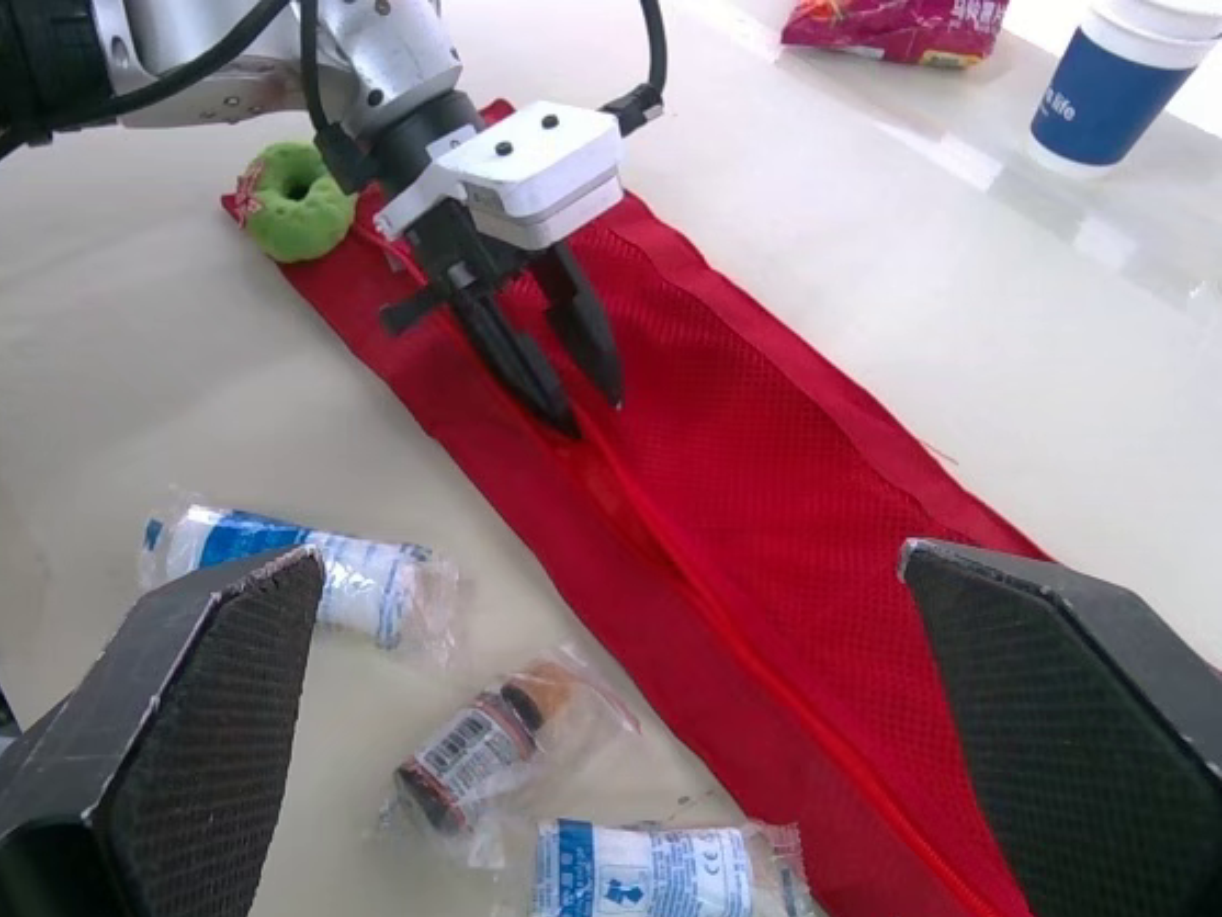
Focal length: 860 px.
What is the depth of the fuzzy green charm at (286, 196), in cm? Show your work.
Real size ~ 5.7 cm
Opposite edges: (257, 160), (330, 250)
Size in pixels = sqrt((330 - 257)**2 + (250 - 160)**2) = 116 px
Depth = focal length * real size / size in pixels = 860 * 5.7 / 116 = 42.3 cm
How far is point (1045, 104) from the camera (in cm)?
54.3
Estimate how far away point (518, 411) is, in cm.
36.5
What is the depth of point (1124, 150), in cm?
52.9
